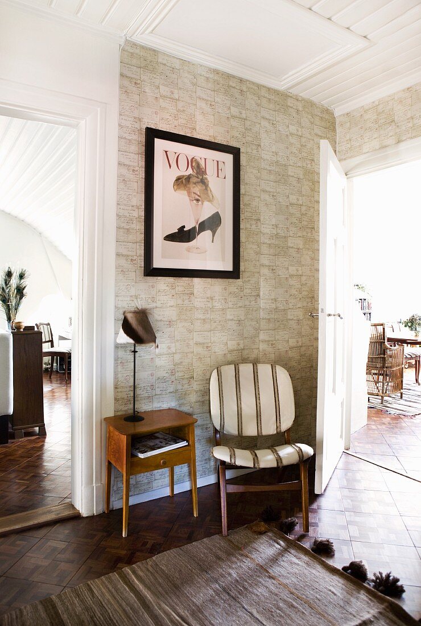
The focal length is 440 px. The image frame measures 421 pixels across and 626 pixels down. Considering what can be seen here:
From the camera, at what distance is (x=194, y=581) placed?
6.79 ft

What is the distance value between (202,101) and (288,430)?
2.41m

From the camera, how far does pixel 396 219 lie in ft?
29.2

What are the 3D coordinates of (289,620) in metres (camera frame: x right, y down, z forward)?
(0.33, 1.27, 1.83)

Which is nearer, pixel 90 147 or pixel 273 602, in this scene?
pixel 273 602

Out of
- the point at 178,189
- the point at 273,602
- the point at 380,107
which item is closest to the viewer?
the point at 273,602

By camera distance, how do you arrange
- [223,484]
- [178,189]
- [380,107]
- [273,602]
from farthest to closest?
1. [380,107]
2. [178,189]
3. [223,484]
4. [273,602]

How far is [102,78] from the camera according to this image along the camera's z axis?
2.73 metres

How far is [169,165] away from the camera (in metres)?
2.99

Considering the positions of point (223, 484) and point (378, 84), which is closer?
point (223, 484)

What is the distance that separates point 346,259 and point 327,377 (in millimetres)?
1236

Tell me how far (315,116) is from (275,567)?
341 centimetres

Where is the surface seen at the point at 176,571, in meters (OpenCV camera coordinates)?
(-0.16, 1.25, 2.14)

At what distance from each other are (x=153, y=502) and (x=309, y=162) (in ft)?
9.66

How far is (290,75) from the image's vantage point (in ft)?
10.9

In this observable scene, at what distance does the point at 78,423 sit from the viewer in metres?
2.74

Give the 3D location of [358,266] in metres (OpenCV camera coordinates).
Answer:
(3.33, -1.06, 9.96)

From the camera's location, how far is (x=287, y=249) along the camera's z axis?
365 cm

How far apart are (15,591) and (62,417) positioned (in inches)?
121

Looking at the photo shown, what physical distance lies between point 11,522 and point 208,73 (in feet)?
10.5

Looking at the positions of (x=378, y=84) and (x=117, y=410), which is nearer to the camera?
(x=117, y=410)

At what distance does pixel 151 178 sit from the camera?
2.91 meters

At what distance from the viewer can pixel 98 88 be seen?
2709 mm
